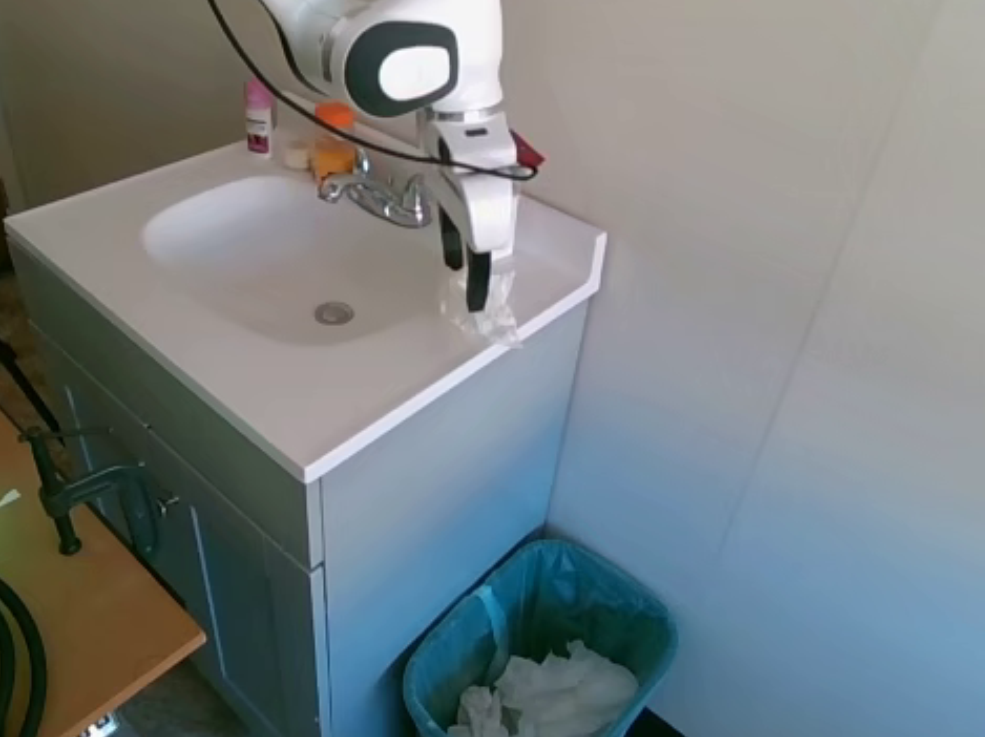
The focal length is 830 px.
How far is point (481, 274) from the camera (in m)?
0.861
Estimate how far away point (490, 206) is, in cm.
77.7
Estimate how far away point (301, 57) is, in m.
0.788
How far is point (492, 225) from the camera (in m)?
0.785
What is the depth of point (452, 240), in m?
0.942
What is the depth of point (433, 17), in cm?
72.7
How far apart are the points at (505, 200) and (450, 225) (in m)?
0.161
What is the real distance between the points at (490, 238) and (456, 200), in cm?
6.2
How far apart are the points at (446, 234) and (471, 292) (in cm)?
9.6
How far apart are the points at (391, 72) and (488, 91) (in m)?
0.115
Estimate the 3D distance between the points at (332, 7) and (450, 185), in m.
0.205
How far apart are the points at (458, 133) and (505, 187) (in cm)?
6.8
